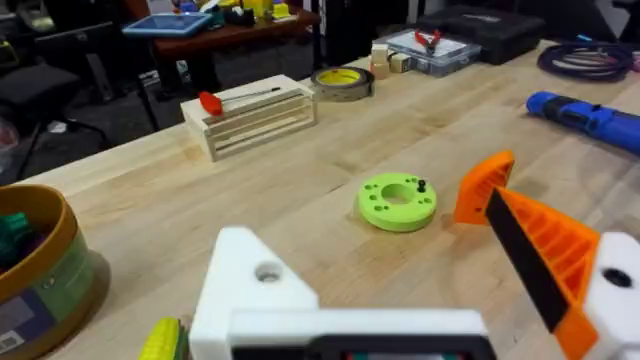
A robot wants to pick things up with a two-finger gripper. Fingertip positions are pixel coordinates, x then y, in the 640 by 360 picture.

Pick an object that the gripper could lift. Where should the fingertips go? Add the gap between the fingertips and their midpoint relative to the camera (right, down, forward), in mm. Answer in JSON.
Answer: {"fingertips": [[394, 244], [395, 201]], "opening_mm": 67, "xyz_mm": [86, 42, 404]}

